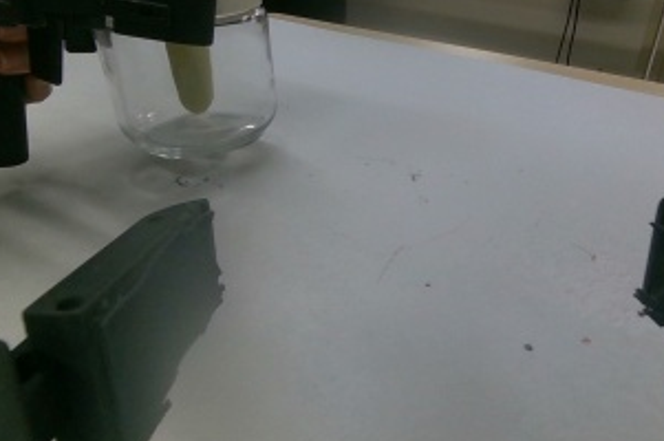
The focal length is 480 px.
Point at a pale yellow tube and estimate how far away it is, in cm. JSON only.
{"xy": [190, 65], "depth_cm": 22.9}
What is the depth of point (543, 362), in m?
0.17
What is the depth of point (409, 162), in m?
0.29
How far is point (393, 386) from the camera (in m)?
0.16
